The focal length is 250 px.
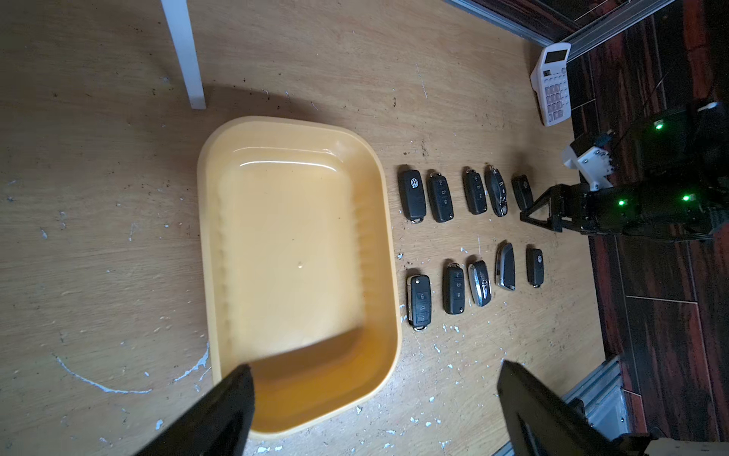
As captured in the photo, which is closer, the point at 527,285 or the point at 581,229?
the point at 581,229

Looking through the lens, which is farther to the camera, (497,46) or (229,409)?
(497,46)

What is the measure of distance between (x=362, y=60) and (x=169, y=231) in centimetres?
30.4

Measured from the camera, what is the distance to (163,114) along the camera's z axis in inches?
9.34

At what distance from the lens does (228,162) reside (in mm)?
239

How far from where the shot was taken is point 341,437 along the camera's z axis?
0.296 meters

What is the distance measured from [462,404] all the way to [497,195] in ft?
1.057

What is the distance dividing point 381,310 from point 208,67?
300 mm

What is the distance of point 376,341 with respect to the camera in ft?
0.951

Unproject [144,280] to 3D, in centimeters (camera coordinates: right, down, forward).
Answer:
(-20.0, 4.0, 22.2)

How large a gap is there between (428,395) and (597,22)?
0.828 meters

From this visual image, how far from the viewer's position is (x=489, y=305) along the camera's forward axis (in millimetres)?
441

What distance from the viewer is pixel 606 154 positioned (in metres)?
0.385

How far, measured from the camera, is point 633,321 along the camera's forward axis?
1.978 feet

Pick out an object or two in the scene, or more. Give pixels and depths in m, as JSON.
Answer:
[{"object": "calculator", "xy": [552, 86], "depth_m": 0.563}, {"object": "white shelf rack", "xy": [183, 51], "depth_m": 0.178}]

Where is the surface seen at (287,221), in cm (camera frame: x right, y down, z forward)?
(-9.3, -0.9, 27.9)

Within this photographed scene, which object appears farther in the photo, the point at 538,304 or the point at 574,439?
the point at 538,304

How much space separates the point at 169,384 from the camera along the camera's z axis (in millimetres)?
224
